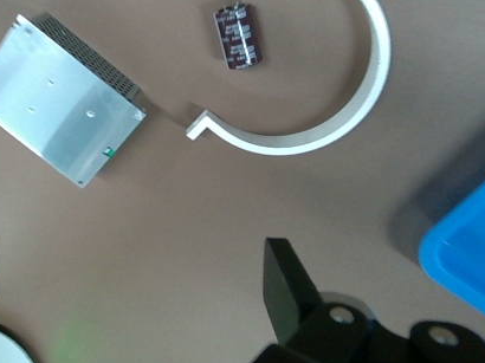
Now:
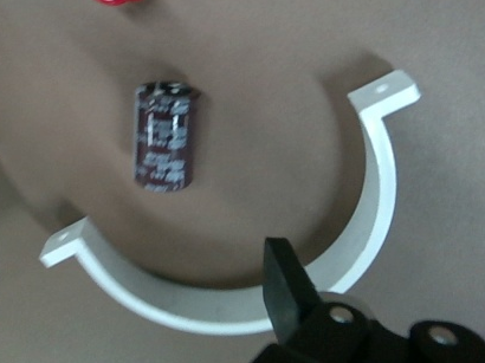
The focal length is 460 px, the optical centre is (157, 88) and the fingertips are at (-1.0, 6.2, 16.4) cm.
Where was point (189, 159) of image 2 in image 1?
[256, 43]
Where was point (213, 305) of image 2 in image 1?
[301, 137]
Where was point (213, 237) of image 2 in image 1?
[288, 95]
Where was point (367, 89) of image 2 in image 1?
out of view
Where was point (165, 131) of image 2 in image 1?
[237, 30]
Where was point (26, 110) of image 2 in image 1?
[151, 53]
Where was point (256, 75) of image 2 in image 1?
out of view
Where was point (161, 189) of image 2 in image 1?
[246, 66]
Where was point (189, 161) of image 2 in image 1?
[257, 45]
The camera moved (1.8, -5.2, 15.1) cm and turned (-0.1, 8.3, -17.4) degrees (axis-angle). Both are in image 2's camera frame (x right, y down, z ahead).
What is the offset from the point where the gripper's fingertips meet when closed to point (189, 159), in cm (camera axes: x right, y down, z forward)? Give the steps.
In image 1: (256, 43)
Lens distortion: small
With the camera's turn undone = (256, 43) rotated by (0.1, -8.3, 17.4) degrees = (198, 64)
Parallax in y = 64 - 159 = -95 px
Pixels from centre = 64 - 88 = -24 px
Depth = (focal length * move down - pixels from centre * move ahead) / parallax = (460 * (-5.2) - (-24) * 15.1) / (-95) = (-2392 - (-362.4)) / (-95) = -2029.6 / (-95) = 21.4 cm
Right of the camera = (x - centre x) * depth / focal length = (189 - 157) * 21.4 / 460 = 1.5 cm
Down from the camera = (y - centre y) * depth / focal length = (159 - 88) * 21.4 / 460 = 3.3 cm
From the fingertips = (right, down, depth) - fingertips = (1.5, 3.3, 21.4) - (-1.0, 6.2, 16.4) = (2.5, -2.9, 5.0) cm
If I closed now, would that point be between the fingertips? no
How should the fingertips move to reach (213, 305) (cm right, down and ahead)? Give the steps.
In image 1: (301, 137)
Lens distortion: small
With the camera's turn undone = (301, 137) rotated by (0.1, -8.3, 17.4) degrees = (211, 164)
Parallax in y = 164 - 305 = -141 px
Pixels from centre = 164 - 88 = 76 px
Depth = (focal length * move down - pixels from centre * move ahead) / parallax = (460 * (-5.2) - 76 * 15.1) / (-141) = (-2392 - 1147.6) / (-141) = -3539.6 / (-141) = 25.1 cm
Right of the camera = (x - centre x) * depth / focal length = (213 - 157) * 25.1 / 460 = 3.1 cm
Down from the camera = (y - centre y) * depth / focal length = (305 - 88) * 25.1 / 460 = 11.8 cm
From the fingertips = (right, down, depth) - fingertips = (3.1, 11.8, 25.1) - (-1.0, 6.2, 16.4) = (4.1, 5.6, 8.7) cm
If I closed now, would that point be between the fingertips? no
